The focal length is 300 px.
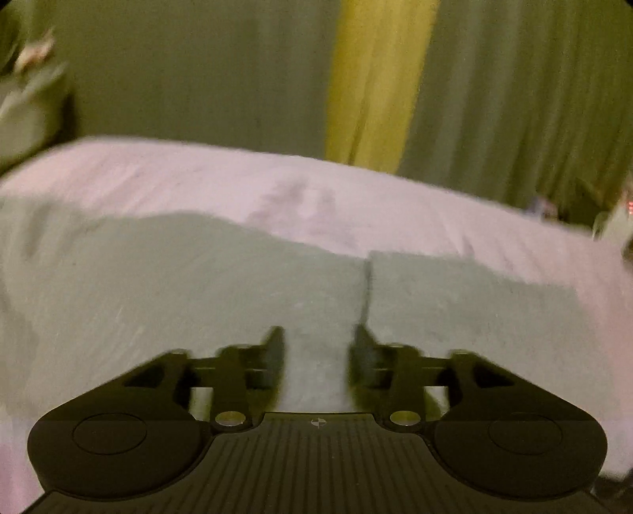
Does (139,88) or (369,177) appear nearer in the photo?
(369,177)

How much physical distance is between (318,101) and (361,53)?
24.6 cm

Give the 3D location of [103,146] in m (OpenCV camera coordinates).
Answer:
(-0.394, -0.210, 0.414)

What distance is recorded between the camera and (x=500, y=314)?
194mm

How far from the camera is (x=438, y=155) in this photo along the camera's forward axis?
3.541 feet

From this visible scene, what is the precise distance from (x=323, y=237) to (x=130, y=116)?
119.8 centimetres

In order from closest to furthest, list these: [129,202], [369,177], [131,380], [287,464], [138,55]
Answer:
[287,464] < [131,380] < [129,202] < [369,177] < [138,55]

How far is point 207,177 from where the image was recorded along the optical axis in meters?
0.352

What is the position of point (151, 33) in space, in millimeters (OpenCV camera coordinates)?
(-636, -875, 749)

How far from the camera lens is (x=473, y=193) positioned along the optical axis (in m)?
1.165

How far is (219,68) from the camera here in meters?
0.879

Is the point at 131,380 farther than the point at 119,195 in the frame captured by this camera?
No

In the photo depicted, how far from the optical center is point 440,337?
17.4 cm

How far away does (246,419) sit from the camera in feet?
0.199

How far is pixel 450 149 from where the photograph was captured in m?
1.061

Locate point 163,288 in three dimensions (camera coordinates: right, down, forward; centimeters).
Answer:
(-11.0, 2.0, 19.3)

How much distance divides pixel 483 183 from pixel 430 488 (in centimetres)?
135.9

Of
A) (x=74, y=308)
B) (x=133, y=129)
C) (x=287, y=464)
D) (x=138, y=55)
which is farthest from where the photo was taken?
(x=133, y=129)

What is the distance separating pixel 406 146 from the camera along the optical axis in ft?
3.518

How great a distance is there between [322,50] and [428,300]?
1.001 meters

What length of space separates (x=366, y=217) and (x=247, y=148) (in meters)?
0.897

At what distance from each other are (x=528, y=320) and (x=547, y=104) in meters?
1.263

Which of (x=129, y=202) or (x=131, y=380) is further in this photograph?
(x=129, y=202)
